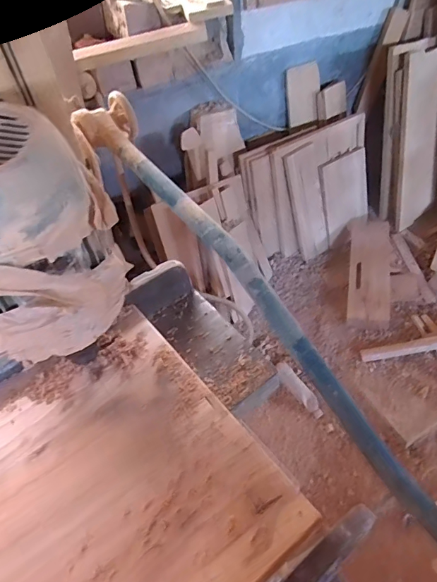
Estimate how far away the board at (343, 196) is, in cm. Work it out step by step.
Endpoints: (363, 147), (329, 245)
Physical span ≈ 43.9 cm
Span in the image = √((363 − 329)² + (245 − 147)²) = 104 px
Focal length ≈ 420 px
Depth = focal length × physical span ÷ span in the image = 420 × 43.9 ÷ 104 = 177.3 cm
